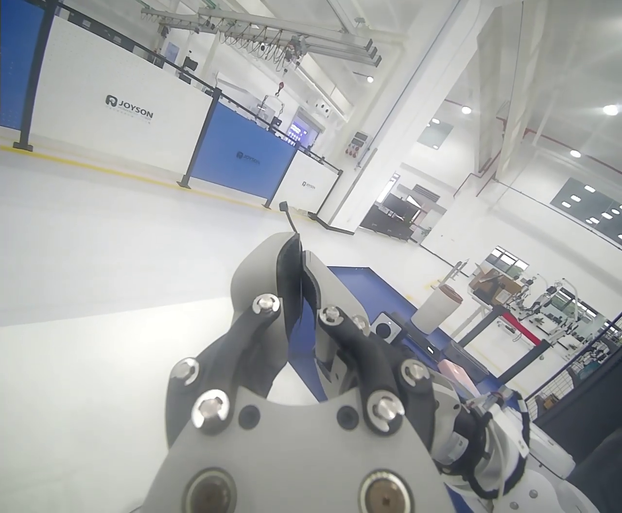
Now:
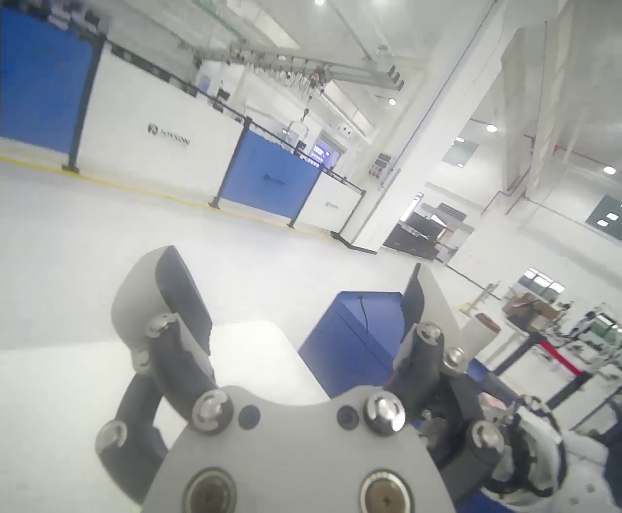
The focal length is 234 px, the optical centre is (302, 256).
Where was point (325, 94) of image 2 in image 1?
[302, 68]
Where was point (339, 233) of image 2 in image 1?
[316, 214]
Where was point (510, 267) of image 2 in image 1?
[478, 246]
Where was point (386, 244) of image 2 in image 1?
[362, 224]
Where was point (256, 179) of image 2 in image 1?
[228, 157]
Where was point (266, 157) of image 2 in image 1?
[238, 133]
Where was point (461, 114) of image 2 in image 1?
[437, 93]
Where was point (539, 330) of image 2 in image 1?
[503, 303]
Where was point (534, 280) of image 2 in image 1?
[501, 258]
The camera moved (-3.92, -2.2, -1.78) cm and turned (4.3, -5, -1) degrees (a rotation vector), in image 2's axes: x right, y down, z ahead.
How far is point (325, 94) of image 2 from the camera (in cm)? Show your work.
Same point in image 1: (302, 68)
Lens distortion: too large to triangulate
Estimated depth: about 571.4 cm
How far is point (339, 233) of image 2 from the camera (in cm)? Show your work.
Same point in image 1: (316, 214)
Lens distortion: small
Corrected for the turn = (316, 214) rotated by (-4.3, 5, 1) degrees = (337, 232)
Disparity in x = 337 - 339 = -2 px, too small to triangulate
Estimated depth: about 494.1 cm
